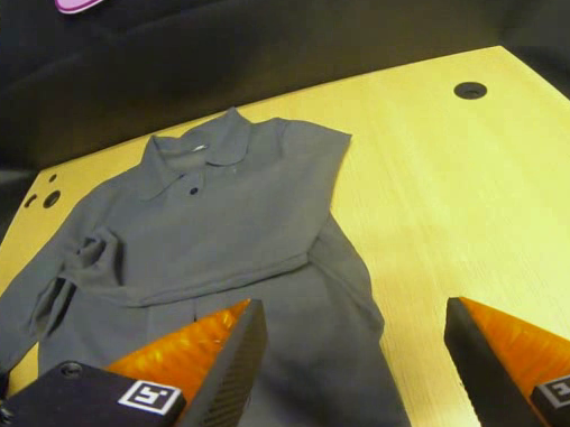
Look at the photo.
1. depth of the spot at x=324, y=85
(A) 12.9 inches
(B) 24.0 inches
B
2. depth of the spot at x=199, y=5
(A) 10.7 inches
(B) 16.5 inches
B
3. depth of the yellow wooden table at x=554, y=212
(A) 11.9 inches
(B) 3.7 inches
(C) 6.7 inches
A
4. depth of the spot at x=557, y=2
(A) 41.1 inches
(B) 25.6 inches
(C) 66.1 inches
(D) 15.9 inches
D
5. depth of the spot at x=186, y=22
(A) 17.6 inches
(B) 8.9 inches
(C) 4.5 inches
A
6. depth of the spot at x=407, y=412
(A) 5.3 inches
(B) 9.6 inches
B
